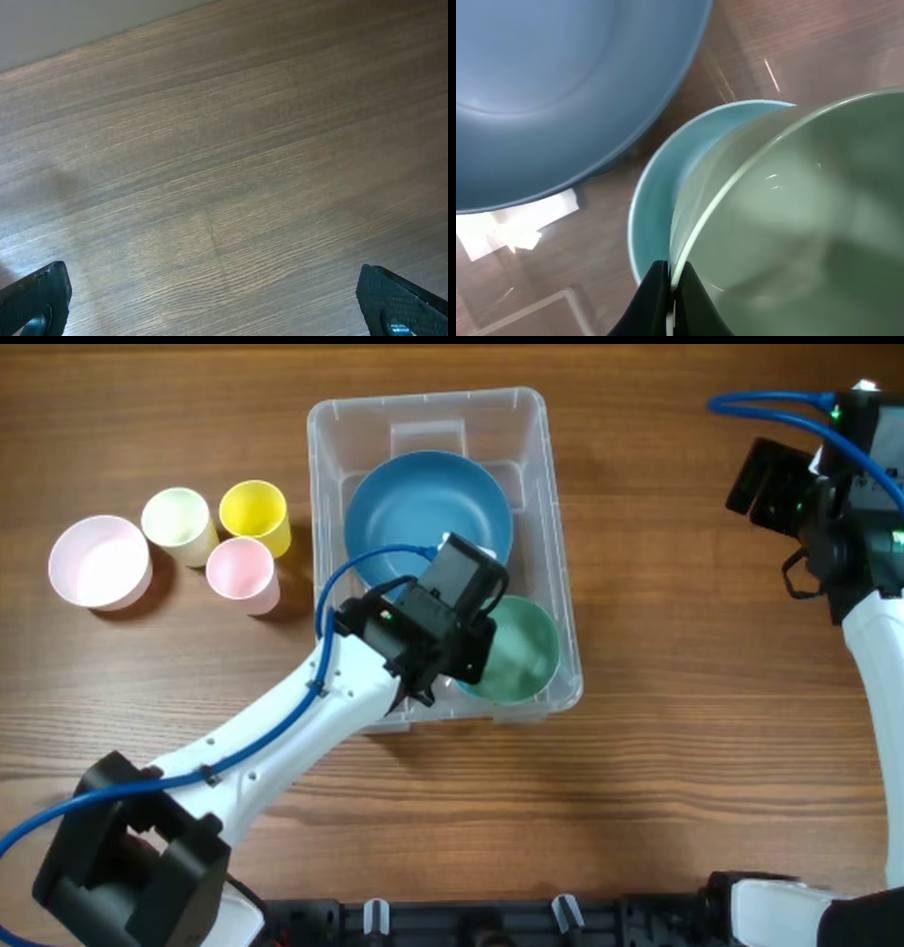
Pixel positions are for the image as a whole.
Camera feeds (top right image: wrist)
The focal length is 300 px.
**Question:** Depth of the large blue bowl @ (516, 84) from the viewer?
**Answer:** ~160 mm

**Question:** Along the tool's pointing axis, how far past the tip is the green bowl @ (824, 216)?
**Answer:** ~49 mm

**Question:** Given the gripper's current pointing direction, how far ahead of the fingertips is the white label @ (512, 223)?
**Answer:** ~77 mm

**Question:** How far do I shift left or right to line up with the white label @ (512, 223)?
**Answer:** 97 mm to the left

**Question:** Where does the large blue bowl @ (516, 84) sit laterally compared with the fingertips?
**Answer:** 84 mm to the left

